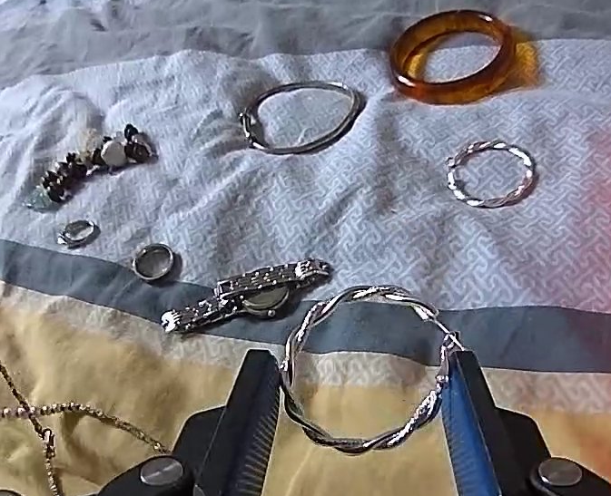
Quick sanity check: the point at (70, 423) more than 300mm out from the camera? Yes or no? no
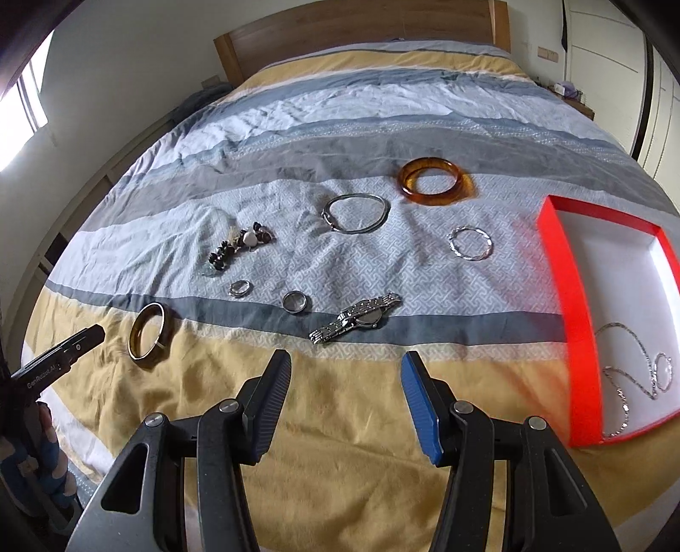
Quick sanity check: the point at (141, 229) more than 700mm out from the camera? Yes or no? no
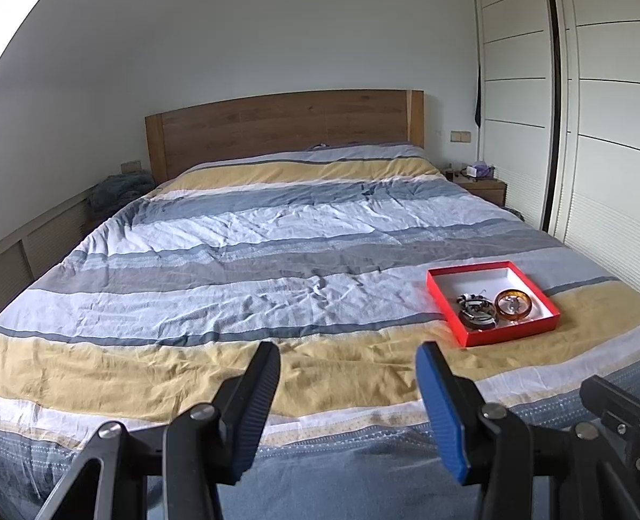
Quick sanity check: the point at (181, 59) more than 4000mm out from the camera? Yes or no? no
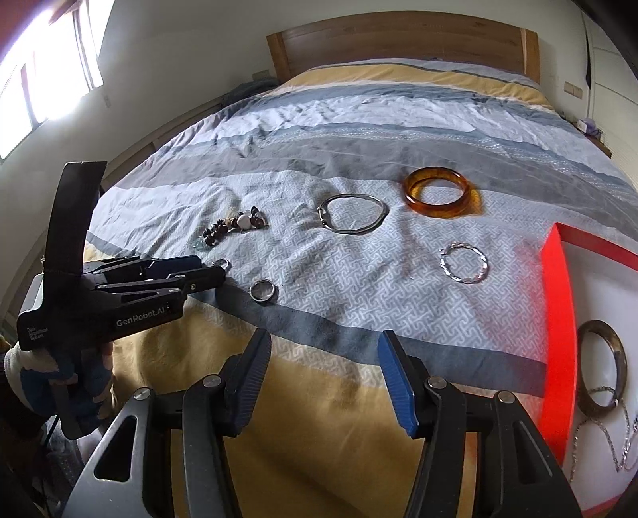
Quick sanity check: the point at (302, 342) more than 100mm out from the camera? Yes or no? yes
